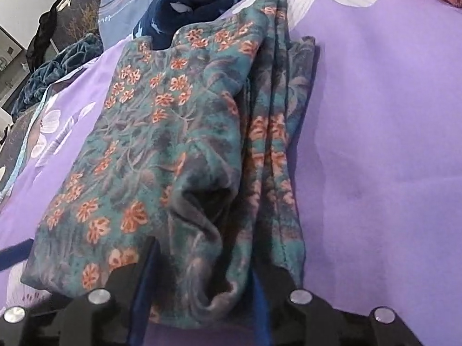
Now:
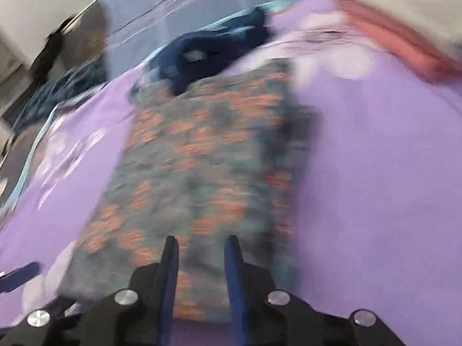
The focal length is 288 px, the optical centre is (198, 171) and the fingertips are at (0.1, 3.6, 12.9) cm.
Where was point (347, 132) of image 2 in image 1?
[356, 62]
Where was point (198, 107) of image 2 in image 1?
[177, 56]
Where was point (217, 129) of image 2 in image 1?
[196, 76]
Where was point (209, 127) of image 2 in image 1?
[187, 75]
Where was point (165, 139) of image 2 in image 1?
[143, 95]
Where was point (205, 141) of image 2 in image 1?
[182, 91]
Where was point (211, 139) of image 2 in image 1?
[188, 88]
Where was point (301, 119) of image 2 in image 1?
[299, 53]
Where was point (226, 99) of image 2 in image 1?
[208, 43]
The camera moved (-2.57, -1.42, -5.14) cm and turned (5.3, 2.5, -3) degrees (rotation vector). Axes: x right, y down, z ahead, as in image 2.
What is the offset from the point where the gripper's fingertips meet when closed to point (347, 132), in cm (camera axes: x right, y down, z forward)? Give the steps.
Match in image 1: (356, 62)
Lens distortion: too large to triangulate
Depth ≈ 19.5 cm
Right of the camera ≈ 11.2 cm
Down from the camera ≈ -3.0 cm
Offset = (right, down, depth) - fingertips = (11.2, -3.0, 19.5) - (0.1, 3.6, 12.9) = (11.1, -6.6, 6.6) cm
Between the fingers? no
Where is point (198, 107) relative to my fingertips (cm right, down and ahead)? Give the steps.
Match in image 1: (177, 56)
Lens distortion: small
Corrected for the turn = (177, 56) rotated by (-5.3, -2.5, 3) degrees = (170, 84)
Disparity in x = 170 - 198 = -28 px
Pixels from centre = 170 - 198 = -28 px
Depth = (focal length * move right - pixels from centre * move ahead) / disparity = (288 * (-2.57) - (-28) * (-5.14)) / (-28) = (-740.16 - 143.92) / (-28) = -884.08 / (-28) = 31.6 cm
Right of the camera = (x - centre x) * depth / focal length = (198 - 198) * 31.6 / 288 = 0.0 cm
Down from the camera = (y - centre y) * depth / focal length = (107 - 171) * 31.6 / 288 = -7.0 cm
Offset = (right, down, depth) - fingertips = (0.0, -7.0, 31.6) - (0.1, 3.6, 12.9) = (-0.1, -10.6, 18.7) cm
Between the fingers? no
